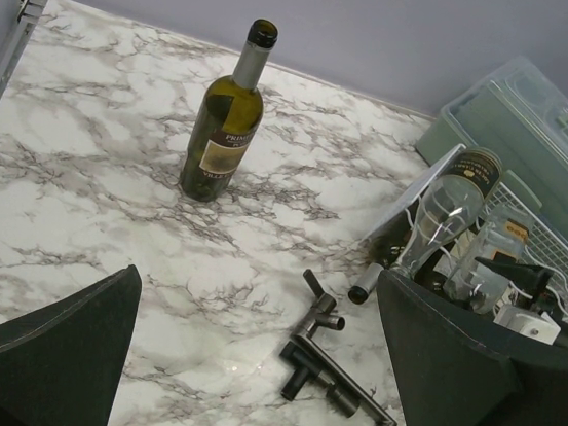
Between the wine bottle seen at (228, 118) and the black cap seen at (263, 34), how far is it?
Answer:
~10.9 cm.
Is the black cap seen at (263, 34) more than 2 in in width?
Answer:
No.
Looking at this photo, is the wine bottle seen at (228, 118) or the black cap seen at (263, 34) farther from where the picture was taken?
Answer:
The wine bottle.
